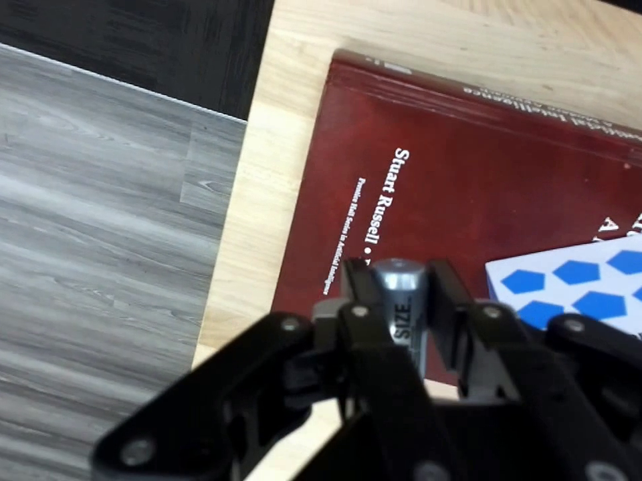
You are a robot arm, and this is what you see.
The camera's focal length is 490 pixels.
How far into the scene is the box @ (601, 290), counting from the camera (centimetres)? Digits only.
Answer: 25.5
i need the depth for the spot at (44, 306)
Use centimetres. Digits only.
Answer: 154.7
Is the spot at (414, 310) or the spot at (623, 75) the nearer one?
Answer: spot at (414, 310)
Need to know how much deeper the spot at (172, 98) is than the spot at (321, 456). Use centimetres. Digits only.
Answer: 110.4
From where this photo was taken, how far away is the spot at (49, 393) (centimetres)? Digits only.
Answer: 174.1
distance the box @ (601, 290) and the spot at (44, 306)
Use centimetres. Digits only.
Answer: 166.2
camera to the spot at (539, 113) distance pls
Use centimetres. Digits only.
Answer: 26.9
